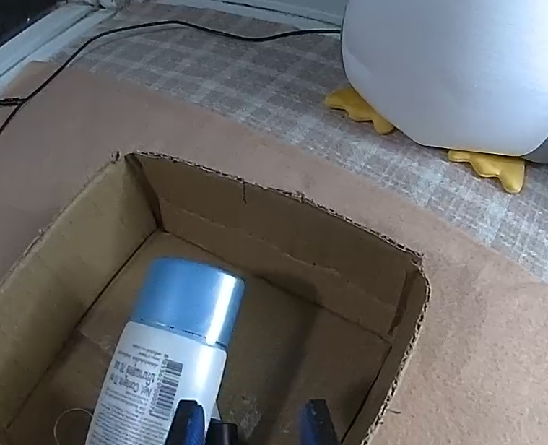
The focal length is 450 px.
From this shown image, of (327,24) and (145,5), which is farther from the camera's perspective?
(145,5)

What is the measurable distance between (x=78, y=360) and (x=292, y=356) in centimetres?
11.6

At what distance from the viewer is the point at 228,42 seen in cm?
40.9

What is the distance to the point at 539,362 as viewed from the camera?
0.198 m

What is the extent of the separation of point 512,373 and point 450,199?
0.116 m

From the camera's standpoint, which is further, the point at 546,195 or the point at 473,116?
the point at 546,195

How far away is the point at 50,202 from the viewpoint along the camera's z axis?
11.74 inches

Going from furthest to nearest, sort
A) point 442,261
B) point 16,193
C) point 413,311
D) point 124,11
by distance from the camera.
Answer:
point 124,11
point 16,193
point 442,261
point 413,311

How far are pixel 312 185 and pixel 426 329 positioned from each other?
0.378 ft

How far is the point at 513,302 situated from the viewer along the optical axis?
221 millimetres

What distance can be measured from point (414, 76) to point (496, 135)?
0.205 feet

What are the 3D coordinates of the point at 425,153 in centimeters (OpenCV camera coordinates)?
(10.5, -5.0, 29.6)

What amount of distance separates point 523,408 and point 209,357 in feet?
0.522

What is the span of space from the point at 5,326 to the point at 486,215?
281 mm

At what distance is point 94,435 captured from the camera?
0.482 ft

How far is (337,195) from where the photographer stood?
0.275 metres

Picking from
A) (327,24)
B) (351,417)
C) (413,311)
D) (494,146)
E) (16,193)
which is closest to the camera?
(413,311)

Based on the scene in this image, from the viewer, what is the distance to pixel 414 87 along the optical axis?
0.260 meters

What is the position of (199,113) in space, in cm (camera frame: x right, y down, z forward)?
(-5.6, -8.5, 33.6)

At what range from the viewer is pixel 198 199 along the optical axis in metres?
0.228

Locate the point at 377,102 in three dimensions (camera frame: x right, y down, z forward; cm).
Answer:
(7.1, -8.4, 29.4)

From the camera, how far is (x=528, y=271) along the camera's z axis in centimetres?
23.2

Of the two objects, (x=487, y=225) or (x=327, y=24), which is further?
(x=327, y=24)
